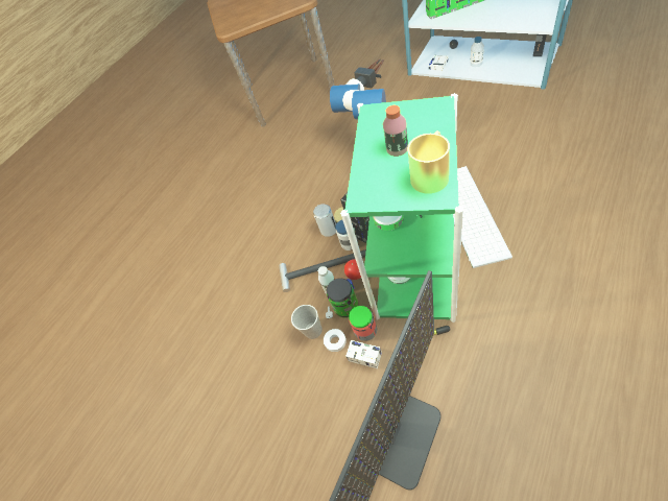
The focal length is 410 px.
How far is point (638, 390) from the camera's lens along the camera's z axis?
3.456 ft

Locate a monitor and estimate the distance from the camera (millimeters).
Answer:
[388,413], 867 millimeters

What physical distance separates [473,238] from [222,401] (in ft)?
3.21

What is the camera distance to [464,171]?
155.8cm

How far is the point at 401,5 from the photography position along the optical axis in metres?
2.37

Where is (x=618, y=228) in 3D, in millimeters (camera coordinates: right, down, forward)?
(916, -72, 1314)

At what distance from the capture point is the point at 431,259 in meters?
1.08

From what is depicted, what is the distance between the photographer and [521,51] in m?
1.89

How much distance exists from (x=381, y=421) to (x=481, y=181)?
1.05m

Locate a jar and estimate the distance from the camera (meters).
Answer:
[362, 323], 1.200 meters

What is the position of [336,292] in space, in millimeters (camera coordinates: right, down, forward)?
(8, 131, 1260)

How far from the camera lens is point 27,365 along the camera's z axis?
1520mm

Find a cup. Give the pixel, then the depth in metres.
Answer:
[306,319], 1.338 metres

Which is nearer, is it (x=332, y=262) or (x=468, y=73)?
(x=332, y=262)

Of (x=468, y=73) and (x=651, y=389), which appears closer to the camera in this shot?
(x=651, y=389)

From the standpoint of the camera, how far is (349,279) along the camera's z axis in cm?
137.4

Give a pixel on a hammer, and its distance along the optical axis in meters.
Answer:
[311,269], 1.454 meters

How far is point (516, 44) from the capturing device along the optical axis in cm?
192.7

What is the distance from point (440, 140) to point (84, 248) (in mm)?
1662

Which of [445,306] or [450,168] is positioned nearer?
[450,168]

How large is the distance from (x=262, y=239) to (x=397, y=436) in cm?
87.3
